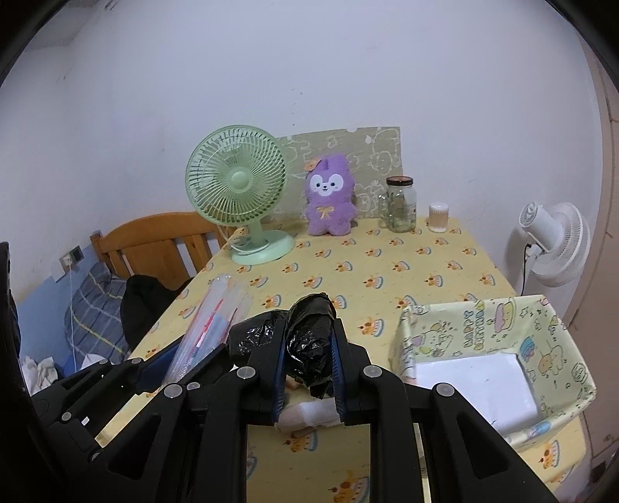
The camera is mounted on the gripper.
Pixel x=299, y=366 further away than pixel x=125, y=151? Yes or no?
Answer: No.
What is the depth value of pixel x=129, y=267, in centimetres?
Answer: ~100.4 centimetres.
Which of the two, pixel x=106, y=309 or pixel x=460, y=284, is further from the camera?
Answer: Pixel x=106, y=309.
